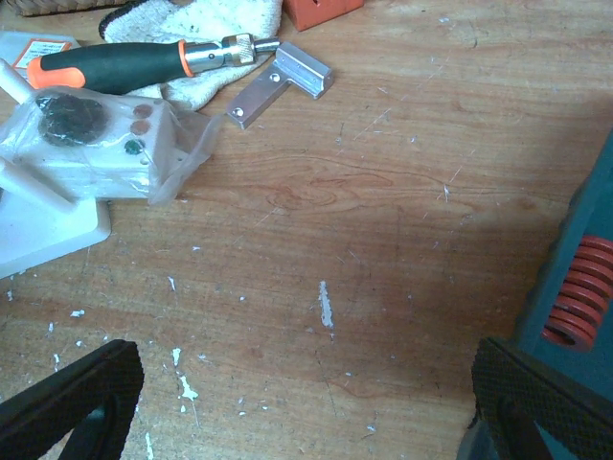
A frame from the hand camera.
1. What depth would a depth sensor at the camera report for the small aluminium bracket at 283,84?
Relative to the camera, the small aluminium bracket at 283,84 sits at a depth of 0.28 m.
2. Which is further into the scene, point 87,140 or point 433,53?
Of the pair point 87,140 and point 433,53, the one farther out is point 433,53.
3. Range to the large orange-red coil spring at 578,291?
From the look of it, the large orange-red coil spring at 578,291 is 0.17 m from the camera.
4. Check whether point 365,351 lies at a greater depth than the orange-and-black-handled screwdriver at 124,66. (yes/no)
no
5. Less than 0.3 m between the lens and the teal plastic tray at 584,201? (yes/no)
yes
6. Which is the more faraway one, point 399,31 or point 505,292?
Between point 399,31 and point 505,292, the greater distance from the camera belongs to point 399,31.
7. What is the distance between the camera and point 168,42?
The camera is separated from point 168,42 by 0.30 m.
